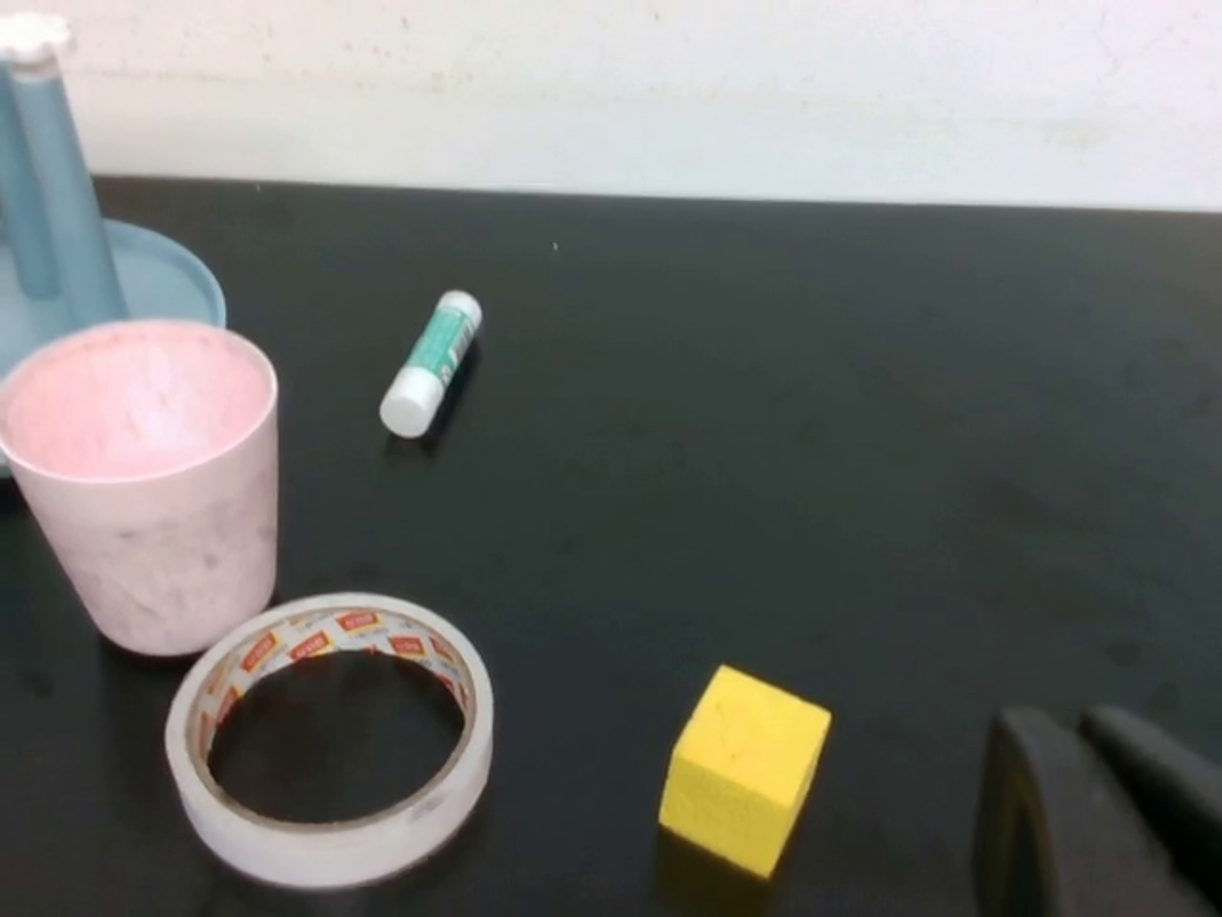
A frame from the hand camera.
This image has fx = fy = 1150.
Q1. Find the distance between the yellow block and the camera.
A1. 31 centimeters.

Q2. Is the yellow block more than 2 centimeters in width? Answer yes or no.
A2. Yes.

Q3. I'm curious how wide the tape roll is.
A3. 9 centimeters.

